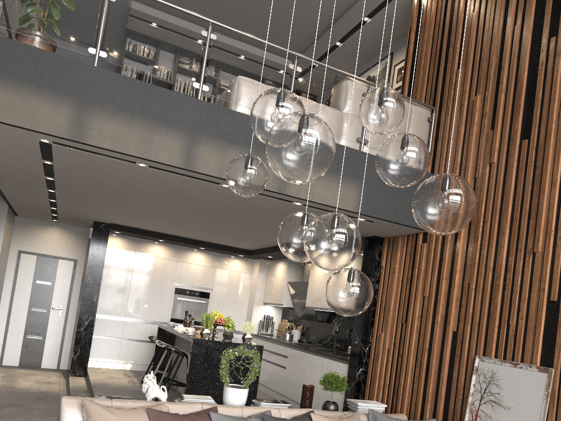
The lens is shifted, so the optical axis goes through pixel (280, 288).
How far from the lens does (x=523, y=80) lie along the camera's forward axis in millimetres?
4185

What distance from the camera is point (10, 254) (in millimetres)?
8511

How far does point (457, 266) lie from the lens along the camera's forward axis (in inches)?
179

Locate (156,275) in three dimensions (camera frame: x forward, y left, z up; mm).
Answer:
(8524, 2196, 234)

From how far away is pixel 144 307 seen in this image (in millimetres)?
8436

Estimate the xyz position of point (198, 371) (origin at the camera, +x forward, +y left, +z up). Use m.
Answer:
(5.63, 0.97, -0.98)

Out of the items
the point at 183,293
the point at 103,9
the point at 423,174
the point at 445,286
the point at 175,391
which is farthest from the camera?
the point at 183,293

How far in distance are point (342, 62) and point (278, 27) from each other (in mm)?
1160

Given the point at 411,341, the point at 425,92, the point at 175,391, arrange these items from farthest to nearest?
the point at 175,391 → the point at 425,92 → the point at 411,341

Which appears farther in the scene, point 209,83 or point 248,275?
point 248,275

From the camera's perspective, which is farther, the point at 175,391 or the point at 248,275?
the point at 248,275

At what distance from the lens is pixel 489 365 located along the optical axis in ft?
13.3

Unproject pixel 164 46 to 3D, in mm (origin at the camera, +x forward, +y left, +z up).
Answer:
(3949, 959, 1994)

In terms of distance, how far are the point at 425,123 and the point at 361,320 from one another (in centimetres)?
229

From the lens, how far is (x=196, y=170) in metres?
3.99

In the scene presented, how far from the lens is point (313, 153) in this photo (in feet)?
5.00

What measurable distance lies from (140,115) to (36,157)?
116 cm

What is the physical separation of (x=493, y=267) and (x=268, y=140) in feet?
10.7

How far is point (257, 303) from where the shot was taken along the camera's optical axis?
8.99 metres

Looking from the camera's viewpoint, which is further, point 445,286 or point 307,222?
point 445,286

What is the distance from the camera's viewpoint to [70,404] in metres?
3.21

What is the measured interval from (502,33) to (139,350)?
273 inches

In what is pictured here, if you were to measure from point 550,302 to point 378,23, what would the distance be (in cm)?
486
